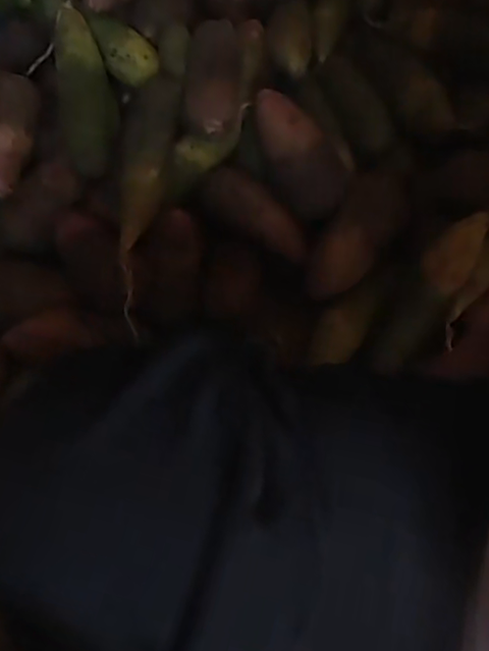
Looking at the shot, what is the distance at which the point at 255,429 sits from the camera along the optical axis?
0.896 feet

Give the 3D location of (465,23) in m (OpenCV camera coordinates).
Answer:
(0.268, -0.366, 0.762)

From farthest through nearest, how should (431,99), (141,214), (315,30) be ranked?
(315,30), (431,99), (141,214)

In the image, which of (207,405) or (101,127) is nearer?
(207,405)

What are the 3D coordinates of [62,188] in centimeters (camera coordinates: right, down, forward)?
(-22.6, -16.9, 76.8)

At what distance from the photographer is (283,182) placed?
28.12 inches

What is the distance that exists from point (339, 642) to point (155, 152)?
1.725 feet

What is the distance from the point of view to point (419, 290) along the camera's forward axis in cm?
70.3

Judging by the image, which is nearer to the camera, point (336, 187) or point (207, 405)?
point (207, 405)

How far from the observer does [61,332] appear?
661mm

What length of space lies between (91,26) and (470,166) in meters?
0.48

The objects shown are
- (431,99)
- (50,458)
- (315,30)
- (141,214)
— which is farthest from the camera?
(315,30)

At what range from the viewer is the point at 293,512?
26.2cm

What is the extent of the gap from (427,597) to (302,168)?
512mm

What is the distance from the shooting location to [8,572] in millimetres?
265

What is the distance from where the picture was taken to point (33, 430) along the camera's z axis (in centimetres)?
25.2

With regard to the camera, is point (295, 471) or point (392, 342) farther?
point (392, 342)

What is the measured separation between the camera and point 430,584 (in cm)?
29.4

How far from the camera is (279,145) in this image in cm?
69.5

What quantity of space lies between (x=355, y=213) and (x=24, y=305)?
39.6 centimetres

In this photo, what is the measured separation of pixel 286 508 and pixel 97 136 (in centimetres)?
57.8

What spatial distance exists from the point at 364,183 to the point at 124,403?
512 mm

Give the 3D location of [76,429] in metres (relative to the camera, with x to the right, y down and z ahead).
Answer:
(-0.070, 0.044, 0.257)
